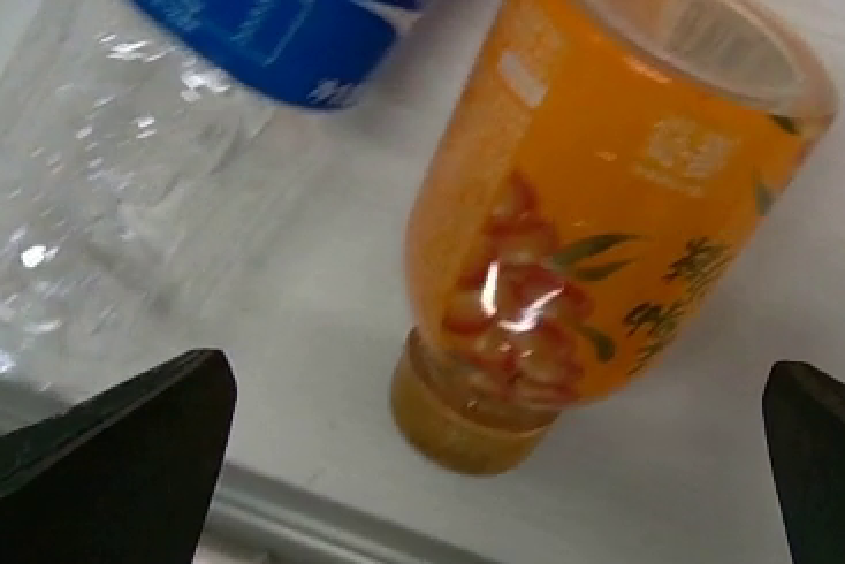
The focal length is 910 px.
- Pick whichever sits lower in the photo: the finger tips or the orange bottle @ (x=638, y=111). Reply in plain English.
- In the photo, the finger tips appear lower than the orange bottle @ (x=638, y=111).
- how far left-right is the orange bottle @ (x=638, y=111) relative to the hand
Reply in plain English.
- The lateral offset of the orange bottle @ (x=638, y=111) from the gripper fingertips is 2.2 centimetres to the right.
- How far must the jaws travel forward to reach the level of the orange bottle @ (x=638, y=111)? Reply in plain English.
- Only counting the approach direction, the orange bottle @ (x=638, y=111) is forward of the fingertip plane by 2.8 centimetres.
